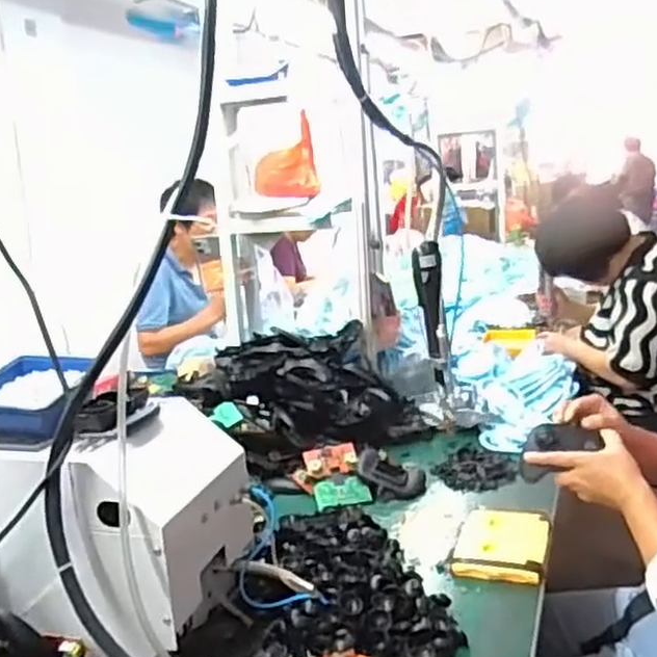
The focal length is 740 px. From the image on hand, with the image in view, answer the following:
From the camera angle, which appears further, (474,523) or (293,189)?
(293,189)

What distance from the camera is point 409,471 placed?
4.274 feet

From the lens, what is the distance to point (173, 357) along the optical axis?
215.5 centimetres

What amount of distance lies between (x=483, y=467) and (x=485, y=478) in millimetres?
45

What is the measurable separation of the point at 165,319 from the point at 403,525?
144.7cm

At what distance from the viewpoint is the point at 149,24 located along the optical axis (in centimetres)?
252.3

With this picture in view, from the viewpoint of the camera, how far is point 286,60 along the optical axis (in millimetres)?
1739

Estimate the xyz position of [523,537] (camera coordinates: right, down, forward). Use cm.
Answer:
(28.1, 30.2, 107.3)

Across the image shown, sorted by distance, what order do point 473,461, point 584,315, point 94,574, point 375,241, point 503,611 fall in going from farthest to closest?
point 584,315 → point 375,241 → point 473,461 → point 503,611 → point 94,574

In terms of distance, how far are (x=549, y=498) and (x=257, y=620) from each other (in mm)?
560

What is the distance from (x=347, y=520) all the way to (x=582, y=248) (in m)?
1.234

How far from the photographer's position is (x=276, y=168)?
5.857 ft

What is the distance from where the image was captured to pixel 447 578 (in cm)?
101.2

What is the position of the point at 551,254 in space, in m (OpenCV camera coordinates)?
(0.627, -0.209, 2.087)

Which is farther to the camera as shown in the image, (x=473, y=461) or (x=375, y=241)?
(x=375, y=241)

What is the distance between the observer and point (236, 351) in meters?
1.622

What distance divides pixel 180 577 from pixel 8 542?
0.199 metres

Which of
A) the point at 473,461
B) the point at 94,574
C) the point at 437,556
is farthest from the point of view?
the point at 473,461

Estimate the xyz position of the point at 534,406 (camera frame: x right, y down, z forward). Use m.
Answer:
(0.445, 0.169, 1.603)

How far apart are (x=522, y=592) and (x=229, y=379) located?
2.384 feet

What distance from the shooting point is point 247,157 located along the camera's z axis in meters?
1.784

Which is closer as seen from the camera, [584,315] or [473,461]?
[473,461]

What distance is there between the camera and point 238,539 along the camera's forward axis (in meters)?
0.919
